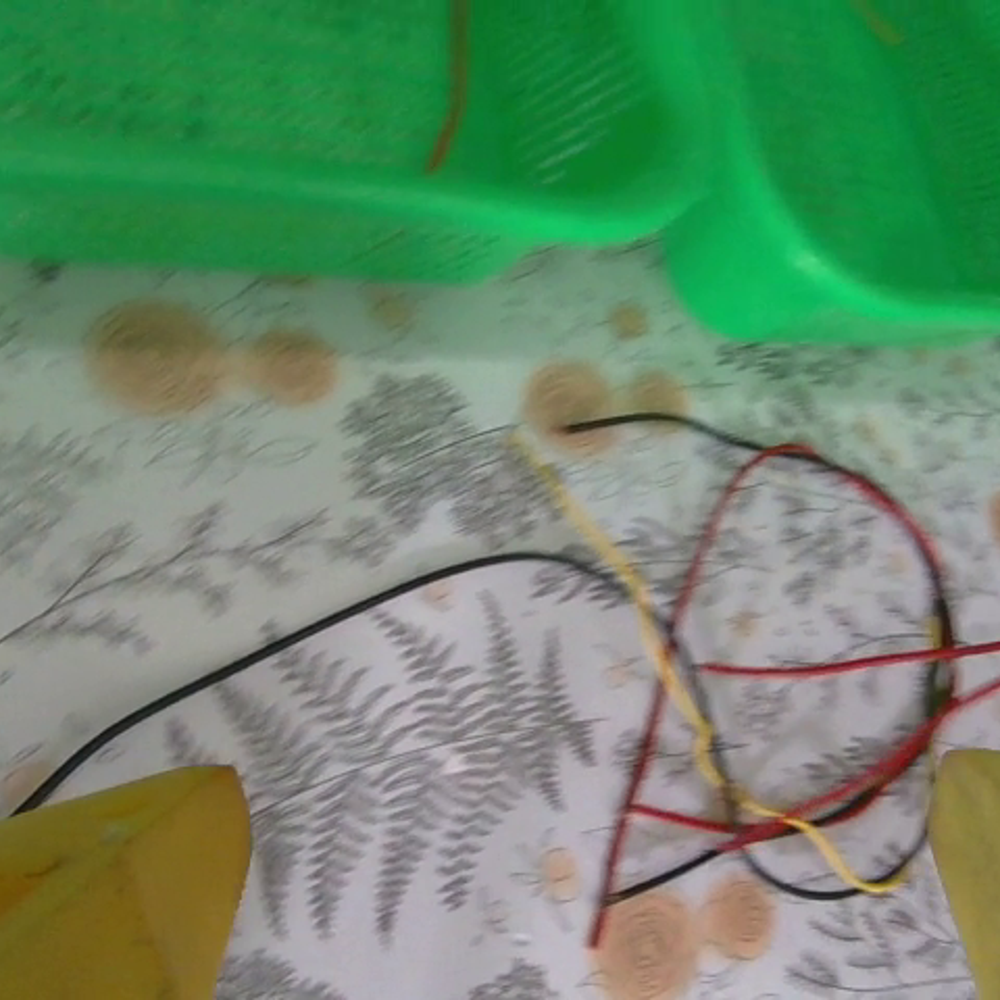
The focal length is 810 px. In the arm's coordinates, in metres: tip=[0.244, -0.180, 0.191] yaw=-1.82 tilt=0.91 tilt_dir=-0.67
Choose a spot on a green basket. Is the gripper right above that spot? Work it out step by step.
Green basket: at (255, 94)
Going straight down, the gripper lands at: (312, 803)
Gap right in the image ≈ -0.047 m
Gap up in the image ≈ 0.242 m
Image right, in the arm's axes = (cos(yaw), sin(yaw)) = (cos(-1.82), sin(-1.82)) = (-0.247, -0.969)
Image up, in the arm's axes = (-sin(yaw), cos(yaw)) = (0.969, -0.247)
Move = gap right × image right + gap up × image up = -0.047 × (-0.247, -0.969) + 0.242 × (0.969, -0.247) = (0.246, -0.014) m
Goal = tip + move = (0.244, -0.180) + (0.246, -0.014) = (0.490, -0.194) m
Length of the move = √(0.246² + (-0.014)²) = 0.246 m
Lined up (within 0.02 m)? 0.246 ≥ 0.02, so no
